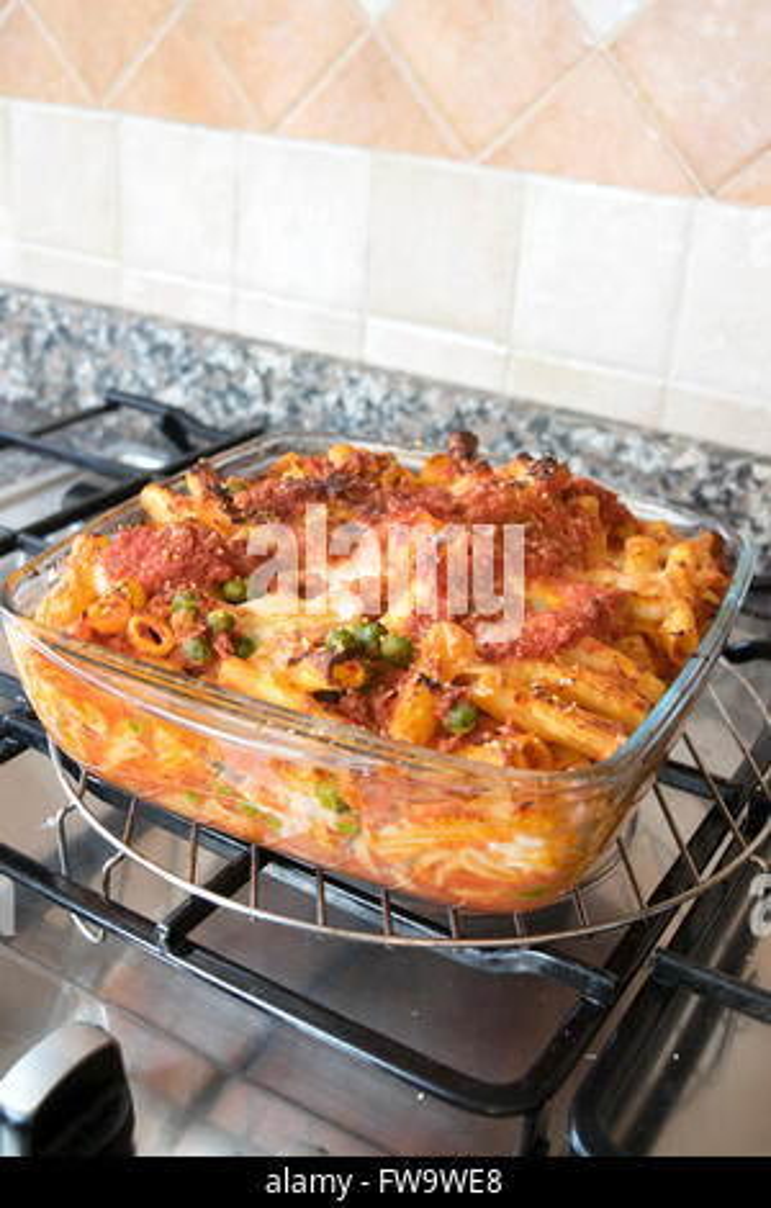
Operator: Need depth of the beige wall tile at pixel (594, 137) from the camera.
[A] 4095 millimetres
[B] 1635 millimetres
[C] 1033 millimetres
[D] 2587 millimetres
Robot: C
